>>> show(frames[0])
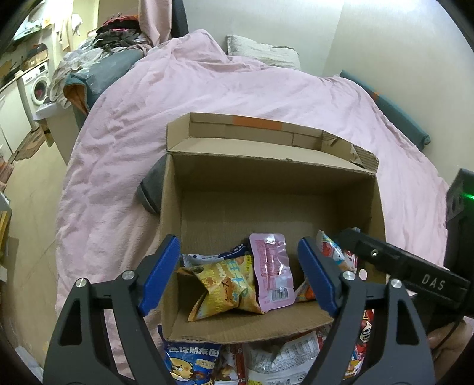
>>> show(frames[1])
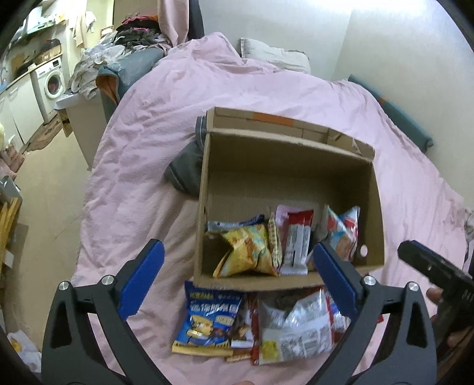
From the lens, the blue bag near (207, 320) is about 17.2 cm away.
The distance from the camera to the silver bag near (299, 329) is 15.6 cm.
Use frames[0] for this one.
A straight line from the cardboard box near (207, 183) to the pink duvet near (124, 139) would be 23.9 cm long.
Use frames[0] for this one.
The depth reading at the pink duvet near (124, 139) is 32.3 cm.
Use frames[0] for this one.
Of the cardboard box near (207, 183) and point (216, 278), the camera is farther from the cardboard box near (207, 183).
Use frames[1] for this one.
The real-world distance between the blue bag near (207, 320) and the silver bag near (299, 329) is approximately 10.7 cm.
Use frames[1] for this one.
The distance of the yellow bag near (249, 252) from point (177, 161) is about 21.5 cm.
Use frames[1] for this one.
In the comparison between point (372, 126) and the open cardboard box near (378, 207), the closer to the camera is the open cardboard box near (378, 207).
